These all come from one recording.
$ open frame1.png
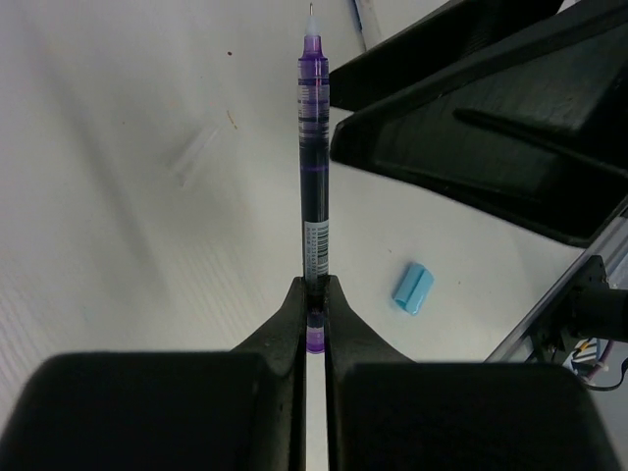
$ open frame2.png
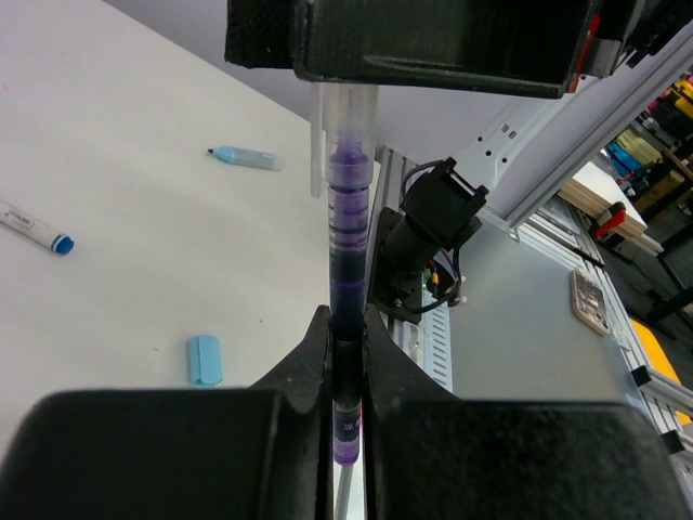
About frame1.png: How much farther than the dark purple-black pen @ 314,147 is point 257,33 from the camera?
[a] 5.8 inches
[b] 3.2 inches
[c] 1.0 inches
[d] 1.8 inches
a
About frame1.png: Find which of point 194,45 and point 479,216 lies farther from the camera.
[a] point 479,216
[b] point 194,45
a
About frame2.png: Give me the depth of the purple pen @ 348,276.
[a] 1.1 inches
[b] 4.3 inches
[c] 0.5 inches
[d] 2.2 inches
b
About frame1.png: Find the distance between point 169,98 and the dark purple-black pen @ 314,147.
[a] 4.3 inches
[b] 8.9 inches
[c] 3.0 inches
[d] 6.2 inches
d
